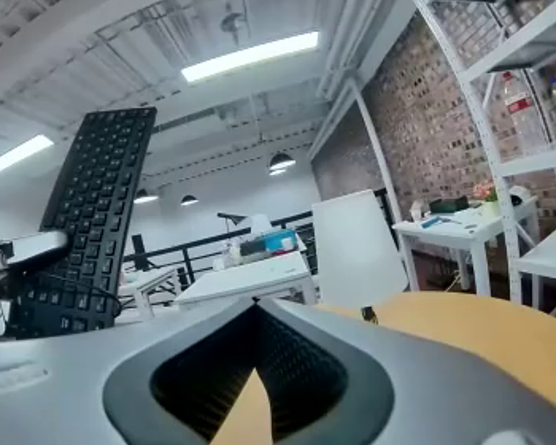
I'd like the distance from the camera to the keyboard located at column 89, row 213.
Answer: 0.24m
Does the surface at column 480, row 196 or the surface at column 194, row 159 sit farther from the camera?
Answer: The surface at column 194, row 159
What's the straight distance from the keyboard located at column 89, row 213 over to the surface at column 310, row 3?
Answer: 2.73m
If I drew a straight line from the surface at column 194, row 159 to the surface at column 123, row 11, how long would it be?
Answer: 3.68m
